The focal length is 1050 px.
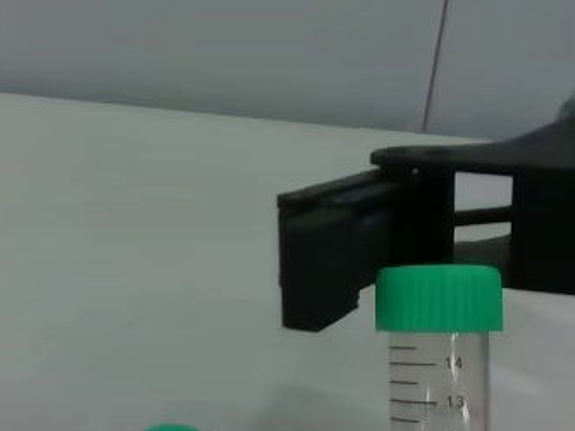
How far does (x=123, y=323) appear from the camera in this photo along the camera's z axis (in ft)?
1.704

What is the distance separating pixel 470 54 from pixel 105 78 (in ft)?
0.884

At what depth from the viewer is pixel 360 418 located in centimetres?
47.4

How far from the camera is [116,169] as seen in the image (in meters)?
0.681

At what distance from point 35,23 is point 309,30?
0.202 metres

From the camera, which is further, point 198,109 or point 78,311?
point 198,109

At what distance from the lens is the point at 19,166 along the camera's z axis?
669 mm

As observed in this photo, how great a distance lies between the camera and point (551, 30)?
0.782 metres

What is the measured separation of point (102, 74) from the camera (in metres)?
0.790

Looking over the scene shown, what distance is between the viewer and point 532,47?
0.788 meters

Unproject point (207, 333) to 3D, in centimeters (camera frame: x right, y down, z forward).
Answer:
(-4.0, 5.9, 52.0)

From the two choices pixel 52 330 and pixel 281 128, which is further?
pixel 281 128

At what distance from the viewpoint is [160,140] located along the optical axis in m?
0.734

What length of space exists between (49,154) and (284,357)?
0.265 metres

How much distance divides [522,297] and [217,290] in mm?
169

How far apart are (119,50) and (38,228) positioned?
8.91 inches

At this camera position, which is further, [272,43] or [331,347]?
[272,43]

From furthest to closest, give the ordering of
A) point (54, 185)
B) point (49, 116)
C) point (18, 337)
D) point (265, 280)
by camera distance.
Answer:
point (49, 116) > point (54, 185) > point (265, 280) > point (18, 337)

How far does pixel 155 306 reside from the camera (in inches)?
21.13

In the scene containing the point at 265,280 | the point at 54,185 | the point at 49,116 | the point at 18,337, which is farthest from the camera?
the point at 49,116

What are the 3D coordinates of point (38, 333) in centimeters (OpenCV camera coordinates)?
(-12.1, 5.8, 50.2)

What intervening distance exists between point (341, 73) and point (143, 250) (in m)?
0.269

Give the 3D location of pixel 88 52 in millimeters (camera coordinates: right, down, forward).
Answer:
(-149, -122, 782)
